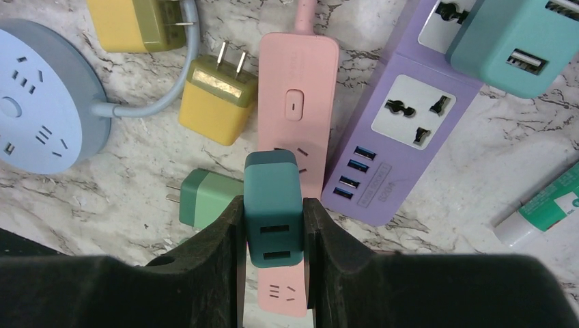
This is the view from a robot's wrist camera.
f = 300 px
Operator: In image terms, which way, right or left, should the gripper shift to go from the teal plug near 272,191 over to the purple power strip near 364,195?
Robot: Right.
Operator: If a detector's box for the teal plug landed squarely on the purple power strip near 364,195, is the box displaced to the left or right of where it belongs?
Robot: Right.
